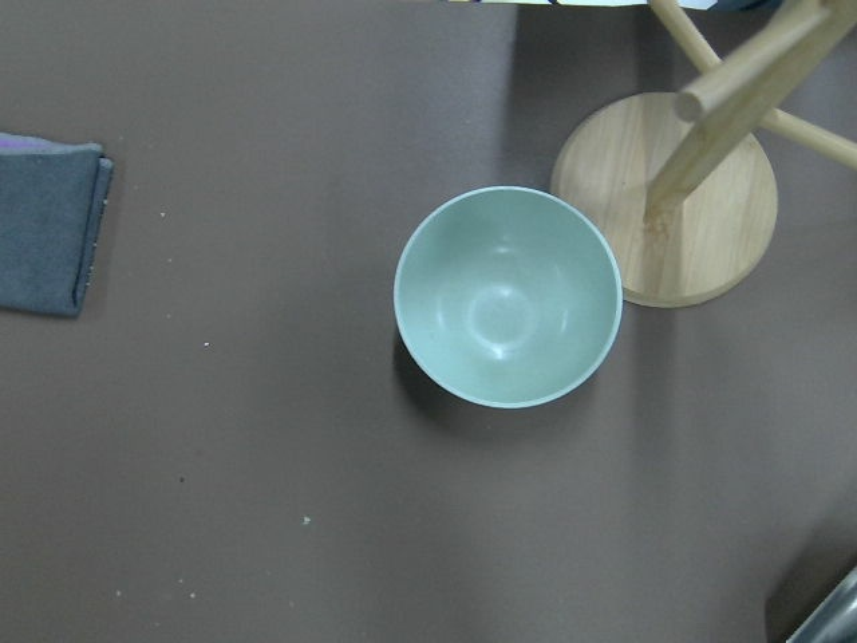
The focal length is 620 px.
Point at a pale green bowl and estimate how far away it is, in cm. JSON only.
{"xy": [506, 291], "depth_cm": 42.0}
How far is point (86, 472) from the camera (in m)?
0.42
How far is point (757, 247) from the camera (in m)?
0.41
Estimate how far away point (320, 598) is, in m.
0.40
